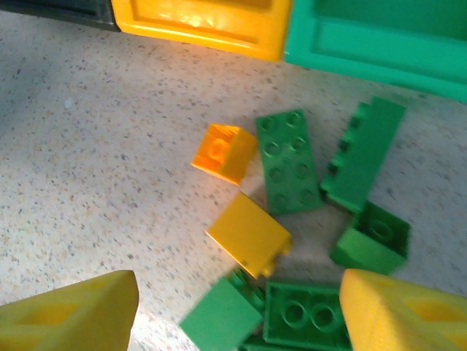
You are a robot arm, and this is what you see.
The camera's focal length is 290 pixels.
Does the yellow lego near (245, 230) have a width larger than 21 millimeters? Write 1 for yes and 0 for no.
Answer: 1
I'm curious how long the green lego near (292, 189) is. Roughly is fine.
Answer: Maybe 6 centimeters.
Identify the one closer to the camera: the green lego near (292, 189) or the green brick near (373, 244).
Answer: The green brick is nearer.
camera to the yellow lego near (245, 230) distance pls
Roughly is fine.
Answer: Approximately 16 centimeters.
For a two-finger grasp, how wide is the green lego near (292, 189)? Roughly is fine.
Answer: I'd estimate 3 centimeters.
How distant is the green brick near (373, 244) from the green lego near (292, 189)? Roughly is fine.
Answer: Roughly 5 centimeters.
